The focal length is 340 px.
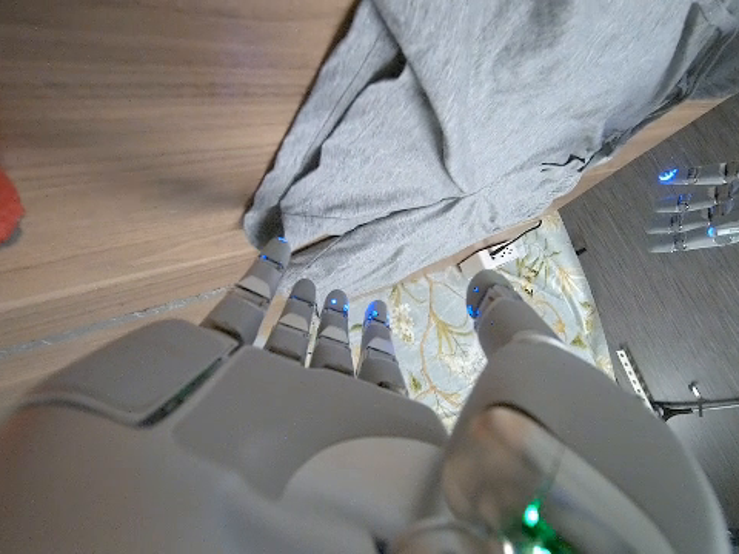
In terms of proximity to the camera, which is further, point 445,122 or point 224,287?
point 224,287

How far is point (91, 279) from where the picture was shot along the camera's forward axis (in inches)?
8.98

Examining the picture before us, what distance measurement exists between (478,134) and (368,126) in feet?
0.395

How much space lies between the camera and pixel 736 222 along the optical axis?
0.319 meters

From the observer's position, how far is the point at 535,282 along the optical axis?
0.977 m

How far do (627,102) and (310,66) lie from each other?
333 mm

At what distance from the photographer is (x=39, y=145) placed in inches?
5.27

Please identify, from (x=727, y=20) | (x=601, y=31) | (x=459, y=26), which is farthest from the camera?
(x=727, y=20)

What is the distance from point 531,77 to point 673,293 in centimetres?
193.9

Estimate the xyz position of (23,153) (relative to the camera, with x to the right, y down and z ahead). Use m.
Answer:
(-0.134, -0.044, 0.134)

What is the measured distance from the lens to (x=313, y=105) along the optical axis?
17.5cm

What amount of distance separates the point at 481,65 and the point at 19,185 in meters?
0.234

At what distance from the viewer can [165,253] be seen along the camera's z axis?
24.1 centimetres

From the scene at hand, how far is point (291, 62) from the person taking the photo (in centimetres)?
15.2

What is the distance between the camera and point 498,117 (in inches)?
10.59

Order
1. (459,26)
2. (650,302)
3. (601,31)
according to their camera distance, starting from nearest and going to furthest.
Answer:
1. (459,26)
2. (601,31)
3. (650,302)

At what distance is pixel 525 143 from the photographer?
1.107 feet

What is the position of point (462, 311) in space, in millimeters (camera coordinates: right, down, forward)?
(226, 79, 828)

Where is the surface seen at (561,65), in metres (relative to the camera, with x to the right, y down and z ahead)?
(0.119, -0.121, 0.217)

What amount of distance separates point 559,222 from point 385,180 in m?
0.934

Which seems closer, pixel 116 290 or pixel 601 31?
pixel 601 31

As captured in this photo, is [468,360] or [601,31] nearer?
[601,31]

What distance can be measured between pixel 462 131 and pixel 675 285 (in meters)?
1.918
